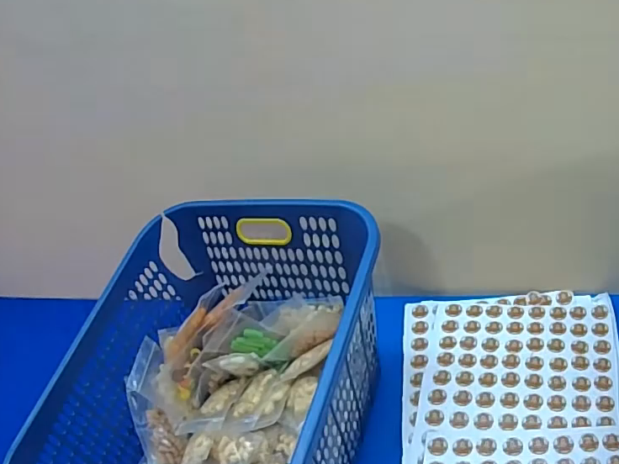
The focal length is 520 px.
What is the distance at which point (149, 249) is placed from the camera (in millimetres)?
849

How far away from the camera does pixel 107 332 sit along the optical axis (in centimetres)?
77.1

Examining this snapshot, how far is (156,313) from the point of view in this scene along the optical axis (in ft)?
2.82

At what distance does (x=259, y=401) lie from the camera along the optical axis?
2.626ft

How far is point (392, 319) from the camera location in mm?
961

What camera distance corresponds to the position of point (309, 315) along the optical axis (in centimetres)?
81.0

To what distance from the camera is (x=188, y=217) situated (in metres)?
0.87

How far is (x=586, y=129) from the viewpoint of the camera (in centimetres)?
73.4

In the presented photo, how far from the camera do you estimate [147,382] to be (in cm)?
79.2

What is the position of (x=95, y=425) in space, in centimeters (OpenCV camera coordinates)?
(-34.4, 26.6, 69.9)
